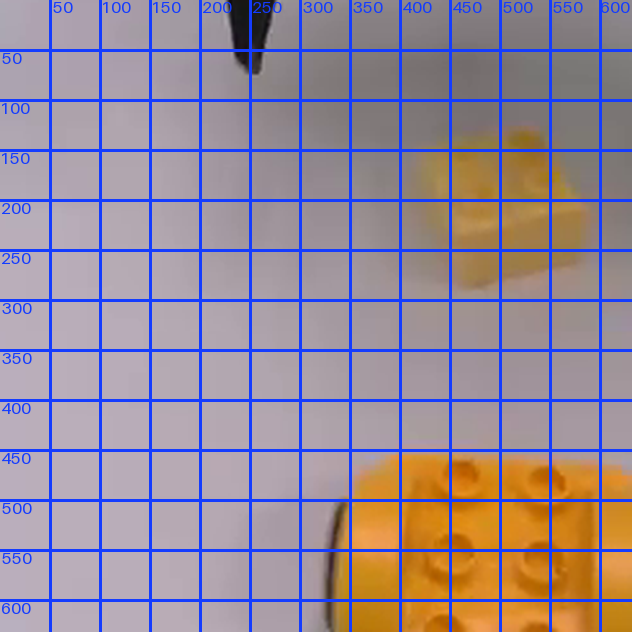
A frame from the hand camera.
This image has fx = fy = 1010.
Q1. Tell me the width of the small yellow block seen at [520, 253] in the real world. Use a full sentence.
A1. From the image, the width of the small yellow block seen at [520, 253] is estimated at 3.5 cm.

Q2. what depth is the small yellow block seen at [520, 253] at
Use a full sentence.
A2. The range from the camera to the small yellow block seen at [520, 253] is 25.1 cm.

